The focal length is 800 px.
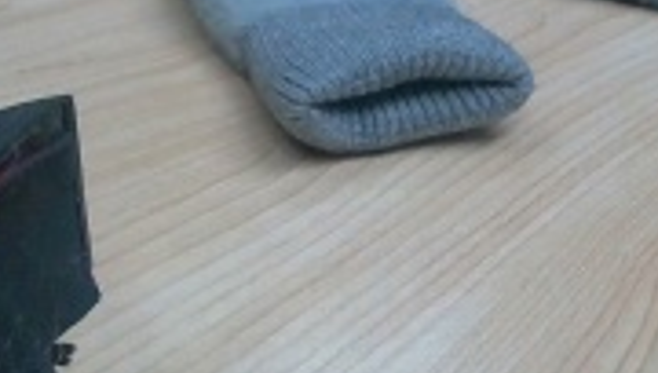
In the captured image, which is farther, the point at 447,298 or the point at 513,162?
the point at 513,162

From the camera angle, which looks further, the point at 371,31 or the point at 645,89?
the point at 645,89

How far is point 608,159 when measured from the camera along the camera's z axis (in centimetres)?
25.3

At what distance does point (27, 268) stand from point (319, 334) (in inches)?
4.39

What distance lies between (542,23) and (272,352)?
0.224m

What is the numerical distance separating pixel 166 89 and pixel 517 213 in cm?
12.9

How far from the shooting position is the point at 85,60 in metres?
0.294

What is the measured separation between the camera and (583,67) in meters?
0.309

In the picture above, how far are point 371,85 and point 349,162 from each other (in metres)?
0.025

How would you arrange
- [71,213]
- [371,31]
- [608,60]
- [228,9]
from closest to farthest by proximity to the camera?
[71,213]
[371,31]
[228,9]
[608,60]

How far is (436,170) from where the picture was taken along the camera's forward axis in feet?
0.798

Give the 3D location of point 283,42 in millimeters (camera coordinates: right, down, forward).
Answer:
(-14, -46, 250)

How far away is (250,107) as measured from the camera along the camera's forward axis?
269mm

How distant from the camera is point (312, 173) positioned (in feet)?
0.784

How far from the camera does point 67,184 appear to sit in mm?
87

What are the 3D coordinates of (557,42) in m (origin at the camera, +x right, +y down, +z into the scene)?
(0.097, -0.061, 0.327)

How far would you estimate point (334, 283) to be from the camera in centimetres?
19.9

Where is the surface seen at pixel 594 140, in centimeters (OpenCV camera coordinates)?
(8.9, -1.5, 26.3)

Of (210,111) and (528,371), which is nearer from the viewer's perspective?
(528,371)

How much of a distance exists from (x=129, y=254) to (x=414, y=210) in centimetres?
7.8

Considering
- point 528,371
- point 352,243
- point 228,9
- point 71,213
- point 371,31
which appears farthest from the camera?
point 228,9

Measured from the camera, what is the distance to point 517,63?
0.803ft

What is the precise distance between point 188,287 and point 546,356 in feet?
0.280
